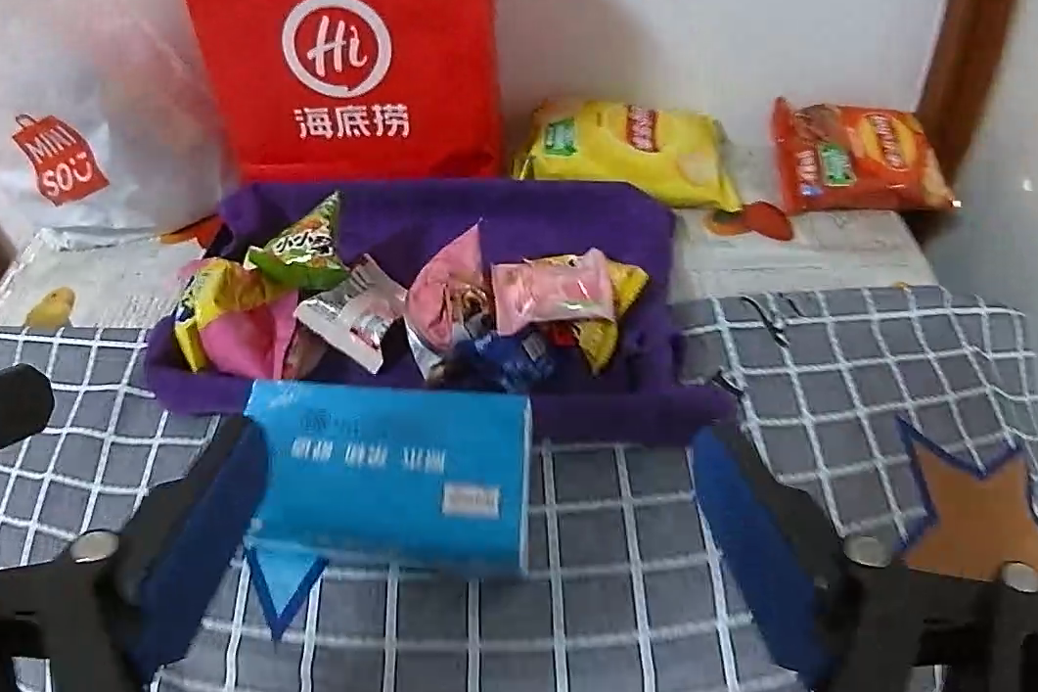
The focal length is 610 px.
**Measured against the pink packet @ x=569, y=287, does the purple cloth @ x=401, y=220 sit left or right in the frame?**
left

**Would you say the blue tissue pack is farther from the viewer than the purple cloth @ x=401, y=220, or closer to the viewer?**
closer

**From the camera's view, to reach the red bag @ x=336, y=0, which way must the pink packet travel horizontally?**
left

